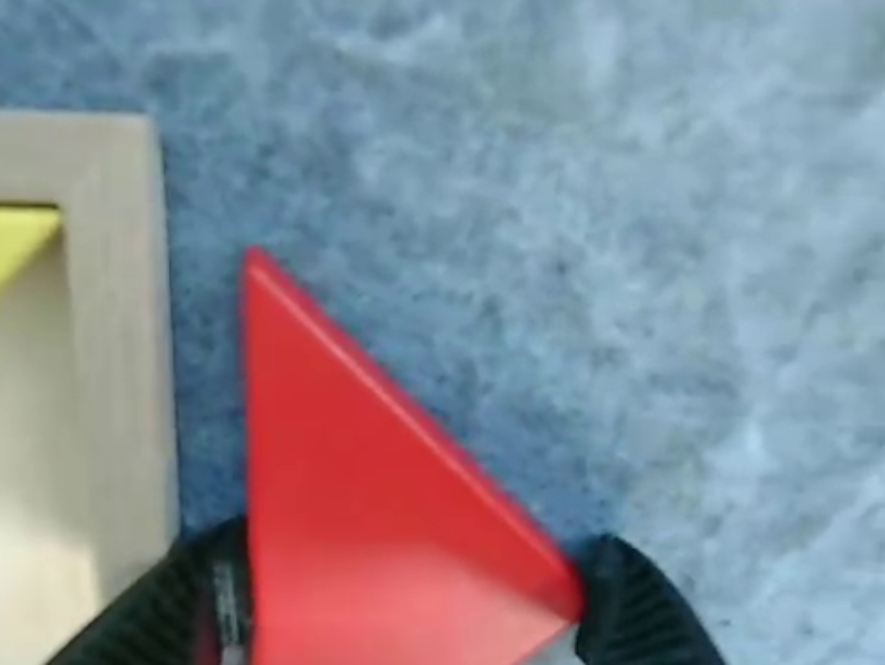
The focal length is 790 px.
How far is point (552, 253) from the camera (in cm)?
10.0
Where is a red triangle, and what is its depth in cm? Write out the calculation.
Location: (406, 584)
Endpoints: (251, 536), (542, 530)
Apparent span = sqrt((542 - 251)^2 + (536 - 530)^2) = 291 px
True span ≈ 4.0 cm
Distance = focal length * true span / apparent span = 790 * 4.0 / 291 = 10.9 cm
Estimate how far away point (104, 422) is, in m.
0.10
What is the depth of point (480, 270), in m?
0.10
